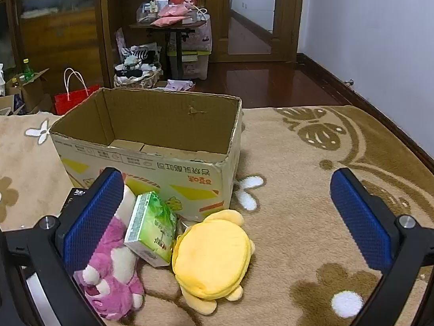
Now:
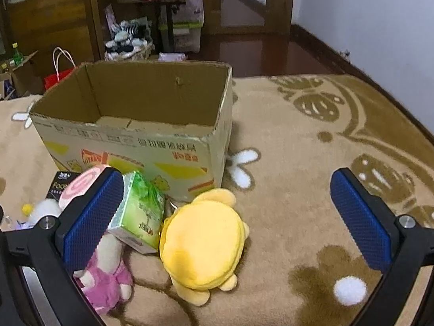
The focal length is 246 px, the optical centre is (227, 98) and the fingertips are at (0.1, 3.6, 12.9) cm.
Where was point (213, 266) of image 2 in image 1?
[221, 277]
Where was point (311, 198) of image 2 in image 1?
[313, 220]
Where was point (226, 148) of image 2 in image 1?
[234, 174]
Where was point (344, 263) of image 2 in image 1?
[342, 279]
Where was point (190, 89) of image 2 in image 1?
[203, 119]
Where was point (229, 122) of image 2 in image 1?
[237, 150]
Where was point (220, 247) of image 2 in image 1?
[228, 260]
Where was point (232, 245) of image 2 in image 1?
[240, 259]
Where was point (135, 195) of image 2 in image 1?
[151, 212]
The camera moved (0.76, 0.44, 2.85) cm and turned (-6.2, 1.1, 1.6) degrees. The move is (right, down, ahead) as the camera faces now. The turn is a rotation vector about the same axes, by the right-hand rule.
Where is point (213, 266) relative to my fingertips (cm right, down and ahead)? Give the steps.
Same point in image 1: (221, 277)
Lens distortion: too large to triangulate
Depth by eye ≈ 16.8 cm
Right of the camera ≈ -1.2 cm
Down from the camera ≈ 13.8 cm
From the fingertips = (right, down, depth) - fingertips = (-1.2, 13.8, 16.8) - (0.1, 3.6, 12.9) = (-1.3, 10.2, 3.9) cm
Between the fingers? no
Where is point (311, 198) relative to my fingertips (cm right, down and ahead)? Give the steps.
Same point in image 1: (313, 220)
Lens distortion: too large to triangulate
Depth by eye ≈ 26.9 cm
Right of the camera ≈ 10.2 cm
Down from the camera ≈ 12.1 cm
From the fingertips = (right, down, depth) - fingertips = (10.2, 12.1, 26.9) - (0.1, 3.6, 12.9) = (10.1, 8.5, 14.0) cm
Between the fingers? no
